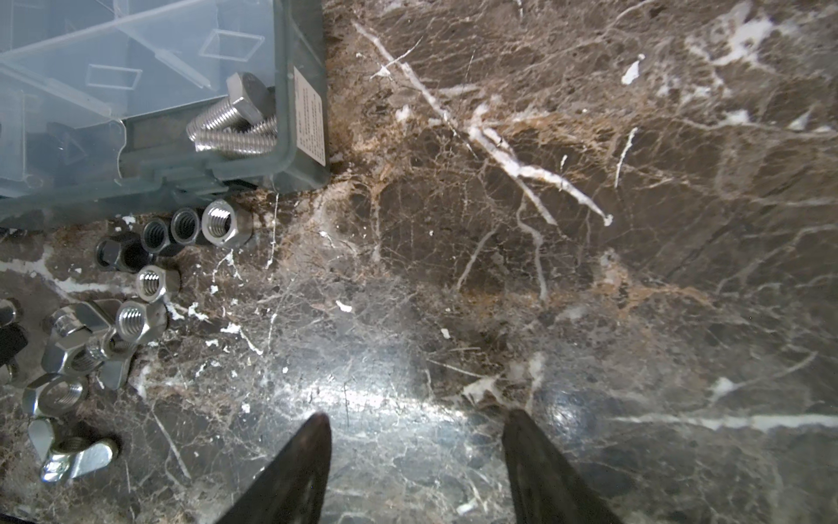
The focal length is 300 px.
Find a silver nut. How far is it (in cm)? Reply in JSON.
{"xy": [228, 221], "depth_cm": 17.9}
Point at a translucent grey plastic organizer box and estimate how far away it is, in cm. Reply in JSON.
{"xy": [111, 70], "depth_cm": 15.2}
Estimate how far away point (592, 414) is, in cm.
13.8
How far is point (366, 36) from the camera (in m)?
0.168
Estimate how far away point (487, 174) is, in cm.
15.2
